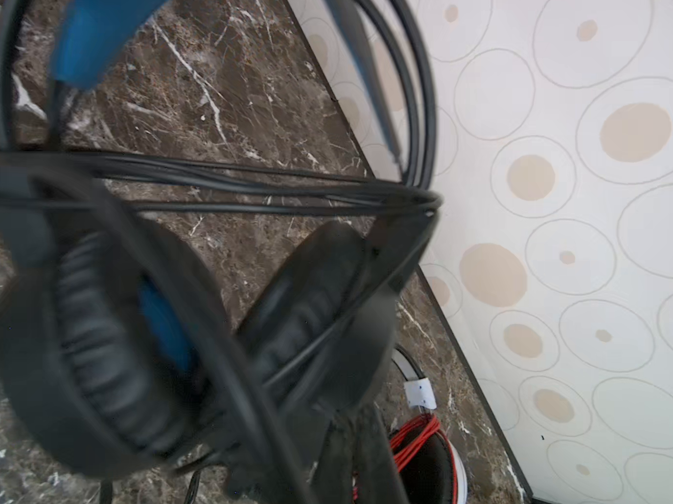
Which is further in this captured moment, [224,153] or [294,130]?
[294,130]

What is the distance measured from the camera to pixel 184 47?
412 mm

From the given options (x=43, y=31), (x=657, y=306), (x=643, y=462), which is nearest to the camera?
(x=43, y=31)

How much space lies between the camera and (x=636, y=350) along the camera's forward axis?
15.95 inches

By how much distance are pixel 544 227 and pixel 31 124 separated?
1.879ft

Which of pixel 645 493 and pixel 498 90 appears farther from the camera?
pixel 645 493

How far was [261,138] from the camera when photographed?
0.442 meters

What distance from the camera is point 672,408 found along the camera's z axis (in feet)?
1.316

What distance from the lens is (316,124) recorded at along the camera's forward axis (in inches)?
19.82

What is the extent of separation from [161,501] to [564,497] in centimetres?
64.2

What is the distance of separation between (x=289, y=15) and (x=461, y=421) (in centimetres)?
68.5

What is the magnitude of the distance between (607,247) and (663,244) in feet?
0.168

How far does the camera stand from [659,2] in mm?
277

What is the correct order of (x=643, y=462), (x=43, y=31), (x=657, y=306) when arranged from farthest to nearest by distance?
(x=643, y=462) > (x=657, y=306) > (x=43, y=31)

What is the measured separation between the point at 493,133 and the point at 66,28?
439 mm

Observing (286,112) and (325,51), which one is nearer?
(286,112)

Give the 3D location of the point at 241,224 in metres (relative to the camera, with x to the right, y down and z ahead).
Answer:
(-0.112, -0.032, 0.399)

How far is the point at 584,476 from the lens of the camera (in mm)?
528

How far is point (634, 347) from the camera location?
0.406 metres

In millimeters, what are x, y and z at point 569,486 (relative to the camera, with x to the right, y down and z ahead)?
(398, 373, 555)

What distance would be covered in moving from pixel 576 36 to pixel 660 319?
0.323 m

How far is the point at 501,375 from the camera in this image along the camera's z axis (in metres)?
0.567

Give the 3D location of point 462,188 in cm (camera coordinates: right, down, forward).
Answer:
(19.3, -9.1, 48.6)
